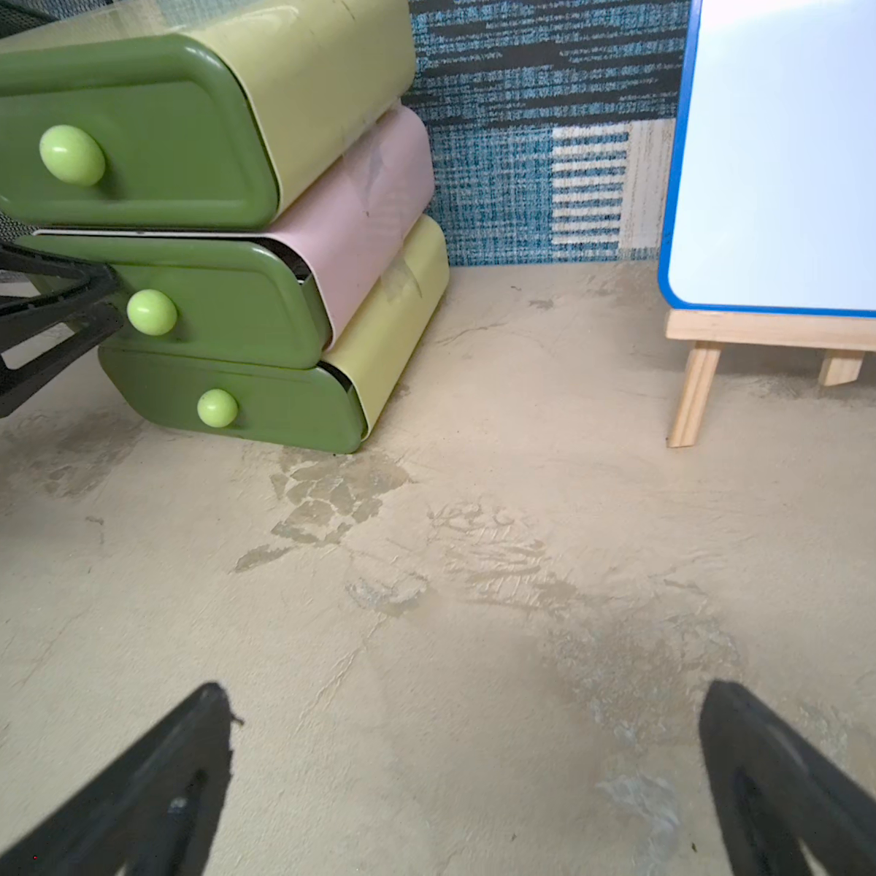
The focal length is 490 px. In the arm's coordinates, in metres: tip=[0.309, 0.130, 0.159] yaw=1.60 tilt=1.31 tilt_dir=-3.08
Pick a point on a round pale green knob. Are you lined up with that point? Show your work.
Round pale green knob: at (70, 153)
Where the gripper would land if lowered vertically: (513, 873)
Offset right in the image: about -0.185 m
Offset up in the image: about 0.217 m
Image right, in the arm's axes = (cos(yaw), sin(yaw)) = (cos(1.60), sin(1.60)) = (-0.029, 1.000)
Image up, in the arm's axes = (-sin(yaw), cos(yaw)) = (-1.000, -0.029)
Move = offset right * image right + offset up * image up = -0.185 * (-0.029, 1.000) + 0.217 * (-1.000, -0.029) = (-0.212, -0.191) m
Target = tip + move = (0.309, 0.130) + (-0.212, -0.191) = (0.097, -0.061) m
Length of the move = sqrt((-0.212)^2 + (-0.191)^2) = 0.285 m
Lined up (within 0.02 m)? 0.285 >= 0.02, so no
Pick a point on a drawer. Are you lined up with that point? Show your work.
Drawer: at (187, 114)
Where the gripper would land if lowered vertically: (513, 873)
Offset right in the image: about -0.119 m
Offset up in the image: about 0.213 m
Image right, in the arm's axes = (cos(yaw), sin(yaw)) = (cos(1.60), sin(1.60)) = (-0.029, 1.000)
Image up, in the arm's axes = (-sin(yaw), cos(yaw)) = (-1.000, -0.029)
Move = offset right * image right + offset up * image up = -0.119 * (-0.029, 1.000) + 0.213 * (-1.000, -0.029) = (-0.210, -0.125) m
Target = tip + move = (0.309, 0.130) + (-0.210, -0.125) = (0.099, 0.005) m
Length of the move = sqrt((-0.210)^2 + (-0.125)^2) = 0.244 m
Lined up (within 0.02 m)? 0.244 >= 0.02, so no
